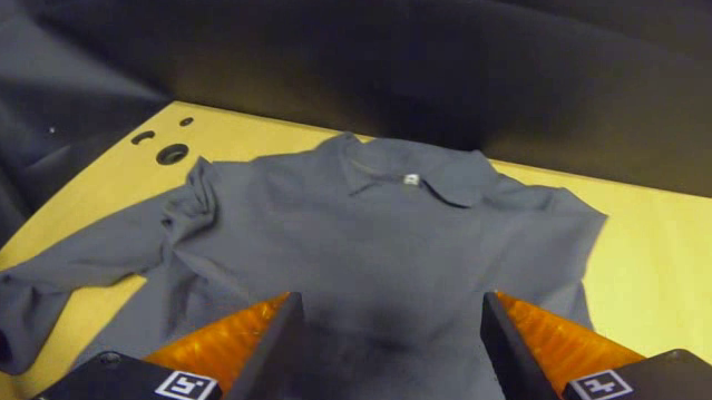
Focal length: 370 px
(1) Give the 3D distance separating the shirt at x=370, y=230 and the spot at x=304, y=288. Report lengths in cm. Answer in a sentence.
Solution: Taking depth into account, the shirt at x=370, y=230 and the spot at x=304, y=288 are 10 centimeters apart.
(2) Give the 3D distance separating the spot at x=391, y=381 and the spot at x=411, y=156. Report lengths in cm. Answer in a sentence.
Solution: Taking depth into account, the spot at x=391, y=381 and the spot at x=411, y=156 are 28 centimeters apart.
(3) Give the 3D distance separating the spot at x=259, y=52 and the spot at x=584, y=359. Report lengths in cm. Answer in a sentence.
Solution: Taking depth into account, the spot at x=259, y=52 and the spot at x=584, y=359 are 43 centimeters apart.
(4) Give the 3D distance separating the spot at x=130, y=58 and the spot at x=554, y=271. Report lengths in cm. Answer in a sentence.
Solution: Taking depth into account, the spot at x=130, y=58 and the spot at x=554, y=271 are 68 centimeters apart.
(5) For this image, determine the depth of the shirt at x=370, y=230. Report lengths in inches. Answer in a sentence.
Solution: The shirt at x=370, y=230 lies at roughly 14 inches from the camera.
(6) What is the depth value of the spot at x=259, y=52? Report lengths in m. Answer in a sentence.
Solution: The distance from the camera to the spot at x=259, y=52 is 0.38 meters.
